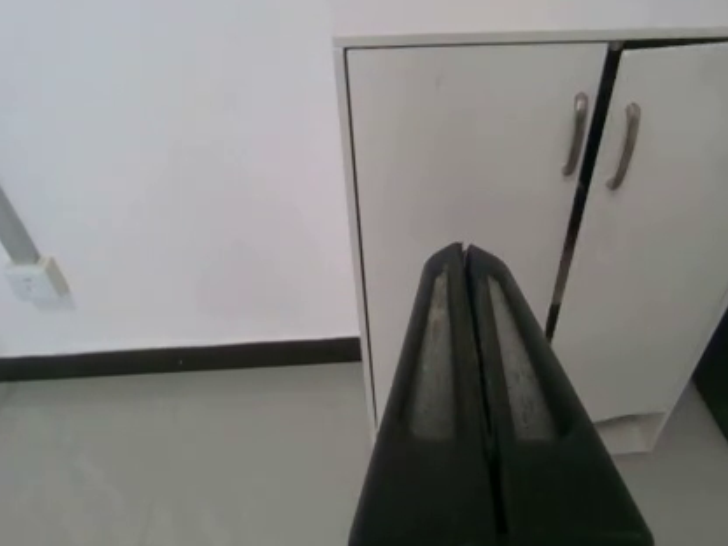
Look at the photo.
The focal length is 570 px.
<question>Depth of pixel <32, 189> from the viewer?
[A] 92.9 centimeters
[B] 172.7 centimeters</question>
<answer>A</answer>
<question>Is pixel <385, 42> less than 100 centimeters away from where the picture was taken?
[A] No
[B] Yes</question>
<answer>B</answer>
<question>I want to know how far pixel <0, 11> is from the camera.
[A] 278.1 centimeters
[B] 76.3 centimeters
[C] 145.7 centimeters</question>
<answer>B</answer>
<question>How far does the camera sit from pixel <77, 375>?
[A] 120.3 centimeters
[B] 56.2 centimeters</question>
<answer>A</answer>
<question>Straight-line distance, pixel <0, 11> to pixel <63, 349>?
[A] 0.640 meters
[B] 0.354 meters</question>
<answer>A</answer>
